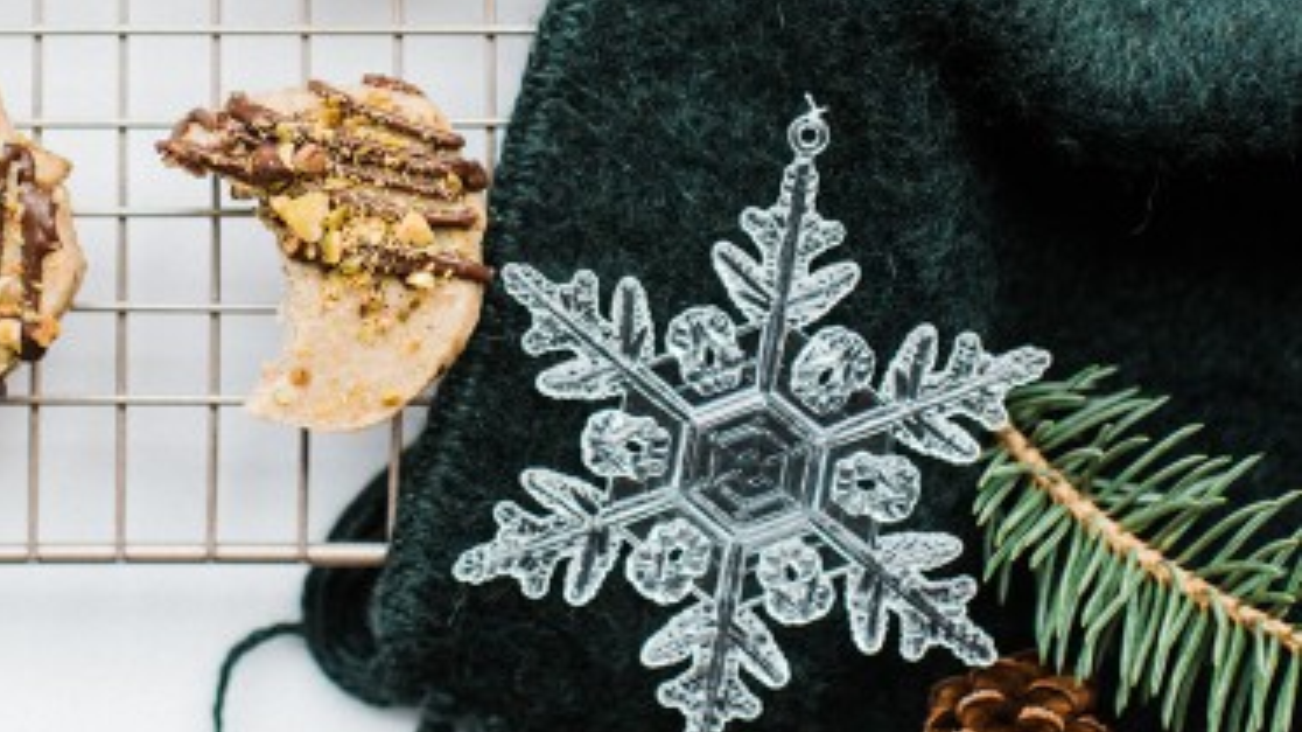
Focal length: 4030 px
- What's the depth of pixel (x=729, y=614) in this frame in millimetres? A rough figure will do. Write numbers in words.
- five hundred ninety-nine millimetres
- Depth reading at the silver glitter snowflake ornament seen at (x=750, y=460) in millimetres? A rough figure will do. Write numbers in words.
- five hundred ninety-eight millimetres
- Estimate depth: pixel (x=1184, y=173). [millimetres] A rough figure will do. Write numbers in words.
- five hundred ninety-six millimetres
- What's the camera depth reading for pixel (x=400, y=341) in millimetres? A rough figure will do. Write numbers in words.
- five hundred eighty-three millimetres
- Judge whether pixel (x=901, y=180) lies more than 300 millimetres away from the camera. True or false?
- true
